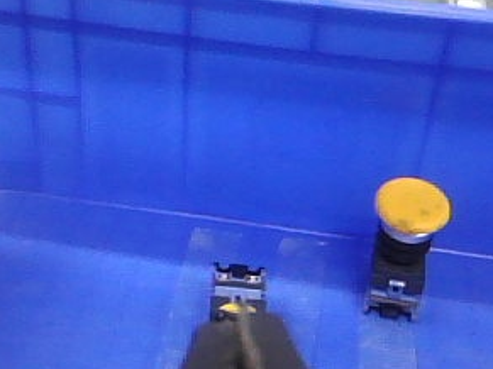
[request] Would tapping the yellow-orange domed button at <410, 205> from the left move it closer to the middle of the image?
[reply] No.
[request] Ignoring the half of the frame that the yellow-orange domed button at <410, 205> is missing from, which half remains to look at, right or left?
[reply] Right.
